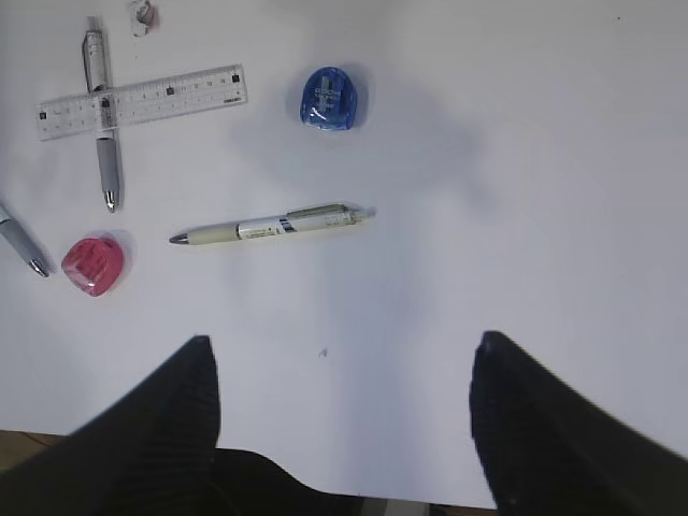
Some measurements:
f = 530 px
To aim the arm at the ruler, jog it 115 mm to the left and 6 mm up.
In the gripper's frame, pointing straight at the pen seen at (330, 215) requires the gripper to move down.
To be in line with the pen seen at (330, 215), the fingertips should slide 3 mm to the left.
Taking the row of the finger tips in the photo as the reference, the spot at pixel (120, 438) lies below it.
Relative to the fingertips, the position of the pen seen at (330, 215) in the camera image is higher.
